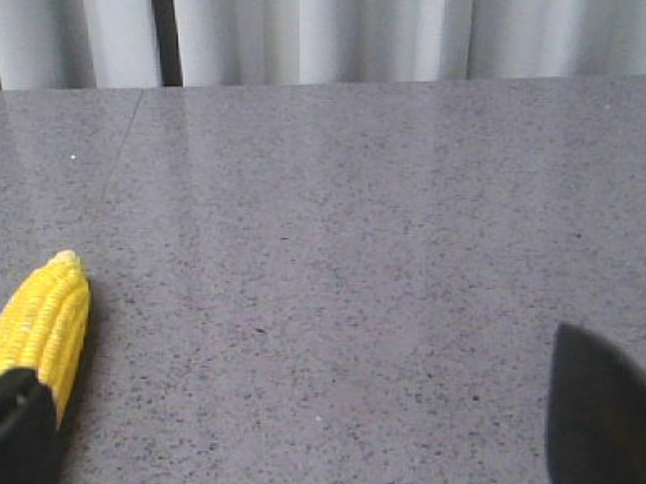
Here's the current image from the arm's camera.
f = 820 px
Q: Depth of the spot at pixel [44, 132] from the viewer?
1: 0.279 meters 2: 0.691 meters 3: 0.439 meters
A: 2
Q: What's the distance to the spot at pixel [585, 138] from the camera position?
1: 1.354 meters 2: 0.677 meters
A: 2
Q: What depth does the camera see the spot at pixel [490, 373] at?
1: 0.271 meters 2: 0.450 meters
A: 2
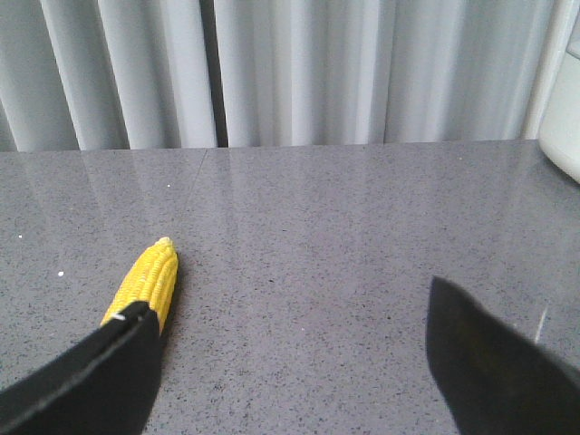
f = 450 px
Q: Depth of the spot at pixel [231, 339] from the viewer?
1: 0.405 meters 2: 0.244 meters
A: 1
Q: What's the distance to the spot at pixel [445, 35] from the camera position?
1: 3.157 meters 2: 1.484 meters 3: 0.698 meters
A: 3
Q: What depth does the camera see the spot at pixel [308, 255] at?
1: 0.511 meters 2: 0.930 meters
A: 1
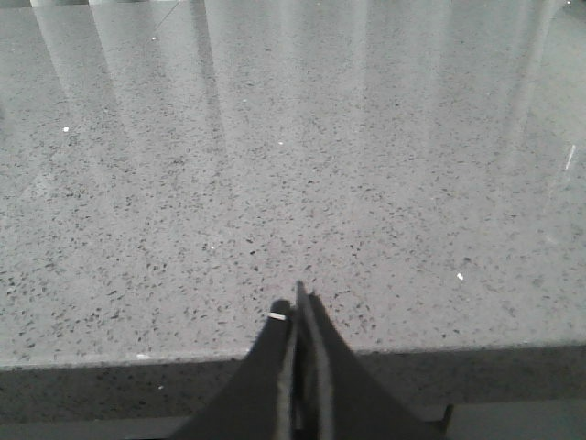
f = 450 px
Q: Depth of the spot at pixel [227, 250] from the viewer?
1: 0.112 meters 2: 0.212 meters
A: 2
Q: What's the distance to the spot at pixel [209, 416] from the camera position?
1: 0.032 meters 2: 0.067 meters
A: 2
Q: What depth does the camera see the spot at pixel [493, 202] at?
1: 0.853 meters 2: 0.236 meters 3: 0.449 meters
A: 2
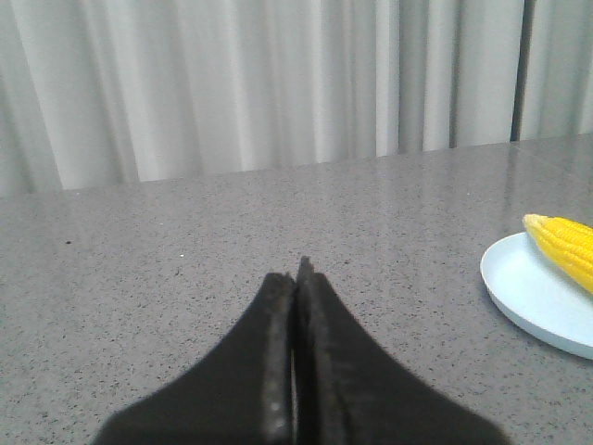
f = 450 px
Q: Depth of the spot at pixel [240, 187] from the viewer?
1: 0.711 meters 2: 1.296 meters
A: 1
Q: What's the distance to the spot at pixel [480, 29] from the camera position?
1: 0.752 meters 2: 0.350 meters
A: 1
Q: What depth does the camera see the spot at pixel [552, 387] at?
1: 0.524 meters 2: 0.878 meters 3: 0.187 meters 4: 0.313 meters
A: 4
